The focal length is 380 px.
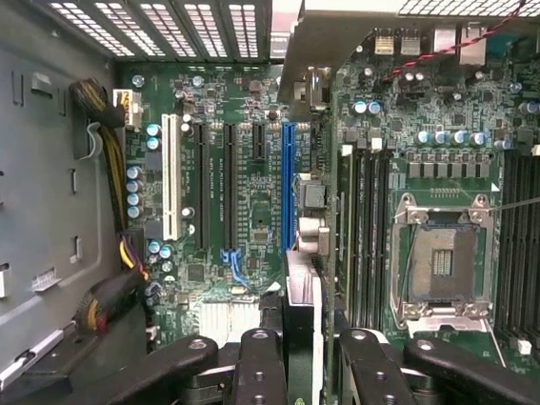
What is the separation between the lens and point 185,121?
25.8 cm

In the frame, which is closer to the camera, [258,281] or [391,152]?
[391,152]

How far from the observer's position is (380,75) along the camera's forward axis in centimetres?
26.2

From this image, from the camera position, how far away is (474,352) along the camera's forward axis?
0.929ft

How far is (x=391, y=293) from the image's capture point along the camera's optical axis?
277 mm

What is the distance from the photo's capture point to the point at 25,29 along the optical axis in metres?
0.167

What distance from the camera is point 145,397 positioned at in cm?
8.5

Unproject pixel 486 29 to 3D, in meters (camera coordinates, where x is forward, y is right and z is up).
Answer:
(0.235, 0.140, 0.112)

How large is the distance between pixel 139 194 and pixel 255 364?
0.664 ft

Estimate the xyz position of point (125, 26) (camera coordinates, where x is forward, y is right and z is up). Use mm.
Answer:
(195, -75, 92)

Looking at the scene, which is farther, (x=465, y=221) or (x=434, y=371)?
(x=465, y=221)

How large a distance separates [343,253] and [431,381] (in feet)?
0.577

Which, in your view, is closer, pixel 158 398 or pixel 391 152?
pixel 158 398

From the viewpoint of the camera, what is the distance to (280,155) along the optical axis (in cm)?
26.7

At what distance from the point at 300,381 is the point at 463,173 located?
0.692ft

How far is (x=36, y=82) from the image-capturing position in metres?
0.176

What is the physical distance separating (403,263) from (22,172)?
0.793ft

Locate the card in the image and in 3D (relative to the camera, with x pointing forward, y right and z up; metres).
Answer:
(302, 326), at (0.119, 0.010, -0.039)

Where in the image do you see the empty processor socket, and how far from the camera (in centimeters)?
(445, 260), 27.5 centimeters
